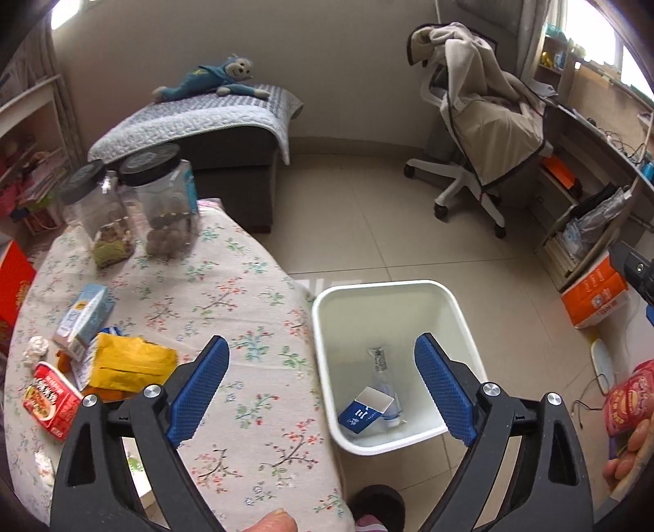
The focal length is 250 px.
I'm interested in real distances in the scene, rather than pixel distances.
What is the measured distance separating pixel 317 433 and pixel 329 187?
912 millimetres

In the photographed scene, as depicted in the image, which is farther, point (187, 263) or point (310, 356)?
point (187, 263)

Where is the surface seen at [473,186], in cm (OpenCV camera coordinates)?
(69.3, -38.6, 95.4)

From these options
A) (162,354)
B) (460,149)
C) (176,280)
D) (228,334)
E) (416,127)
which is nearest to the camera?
(162,354)

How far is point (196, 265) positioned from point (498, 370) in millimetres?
783

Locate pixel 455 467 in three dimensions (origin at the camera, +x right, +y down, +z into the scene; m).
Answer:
(0.312, 0.459, 0.392)

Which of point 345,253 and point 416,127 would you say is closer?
point 345,253

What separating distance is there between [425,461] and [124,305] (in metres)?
0.653

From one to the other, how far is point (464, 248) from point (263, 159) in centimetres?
76.5

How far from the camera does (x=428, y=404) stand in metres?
0.390

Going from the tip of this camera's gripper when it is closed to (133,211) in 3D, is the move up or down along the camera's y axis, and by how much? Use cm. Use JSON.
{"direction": "up", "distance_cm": 11.9}

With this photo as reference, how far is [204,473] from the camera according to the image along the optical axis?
17.8 centimetres

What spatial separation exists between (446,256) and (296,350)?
0.709 metres

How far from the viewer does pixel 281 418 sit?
234 millimetres

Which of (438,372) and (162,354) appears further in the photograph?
(162,354)

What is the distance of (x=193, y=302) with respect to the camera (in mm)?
310

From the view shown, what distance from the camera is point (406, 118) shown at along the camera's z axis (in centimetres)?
107.8

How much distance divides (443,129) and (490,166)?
600 mm

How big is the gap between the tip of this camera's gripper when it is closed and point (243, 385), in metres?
0.176

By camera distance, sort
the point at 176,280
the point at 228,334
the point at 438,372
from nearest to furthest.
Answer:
the point at 438,372 → the point at 228,334 → the point at 176,280

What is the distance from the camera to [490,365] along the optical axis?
564 mm

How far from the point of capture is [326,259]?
0.739 metres

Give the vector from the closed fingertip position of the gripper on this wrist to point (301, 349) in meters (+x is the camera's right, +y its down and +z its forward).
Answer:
(-0.024, 0.059, 0.160)

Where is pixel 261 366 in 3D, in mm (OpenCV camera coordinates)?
(-69, 109, 270)

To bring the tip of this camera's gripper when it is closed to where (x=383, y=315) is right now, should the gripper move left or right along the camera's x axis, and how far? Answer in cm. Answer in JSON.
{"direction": "right", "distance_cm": 10.1}

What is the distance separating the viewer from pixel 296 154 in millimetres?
1152

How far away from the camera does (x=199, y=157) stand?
0.512 meters
